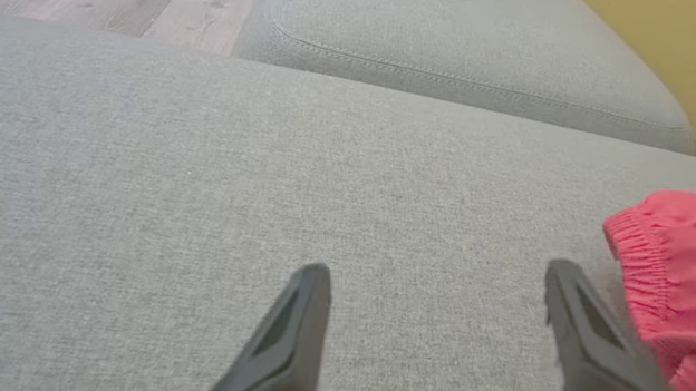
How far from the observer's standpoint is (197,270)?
22.6 cm

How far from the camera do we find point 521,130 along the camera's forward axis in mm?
406

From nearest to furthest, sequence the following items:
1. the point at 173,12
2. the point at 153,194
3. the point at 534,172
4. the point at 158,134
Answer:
the point at 153,194 < the point at 158,134 < the point at 534,172 < the point at 173,12

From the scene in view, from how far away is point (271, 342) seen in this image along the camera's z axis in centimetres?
8.5

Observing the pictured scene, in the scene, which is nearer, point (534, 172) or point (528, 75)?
point (534, 172)

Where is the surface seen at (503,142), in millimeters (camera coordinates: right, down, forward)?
(109, -38, 375)

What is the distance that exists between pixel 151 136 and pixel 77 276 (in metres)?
0.104

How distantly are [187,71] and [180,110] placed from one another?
6.5cm

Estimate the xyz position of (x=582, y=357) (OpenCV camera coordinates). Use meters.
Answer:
(0.036, 0.025, 0.077)

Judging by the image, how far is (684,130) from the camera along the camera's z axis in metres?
0.634

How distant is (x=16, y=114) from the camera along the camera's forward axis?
0.299 metres

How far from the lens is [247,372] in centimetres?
8.0

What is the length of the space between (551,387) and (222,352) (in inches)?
4.97

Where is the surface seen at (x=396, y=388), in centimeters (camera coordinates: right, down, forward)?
(1.8, 7.0, 19.4)

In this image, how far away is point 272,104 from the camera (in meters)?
0.358

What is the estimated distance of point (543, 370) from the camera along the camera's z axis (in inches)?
8.25

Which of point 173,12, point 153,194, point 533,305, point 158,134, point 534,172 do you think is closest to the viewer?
point 533,305

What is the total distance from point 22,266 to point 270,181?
109 millimetres

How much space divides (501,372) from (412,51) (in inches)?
17.17

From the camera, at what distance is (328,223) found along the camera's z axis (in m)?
0.262

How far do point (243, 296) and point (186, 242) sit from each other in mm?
38

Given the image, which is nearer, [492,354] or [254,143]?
[492,354]

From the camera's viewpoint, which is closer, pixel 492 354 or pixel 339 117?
pixel 492 354
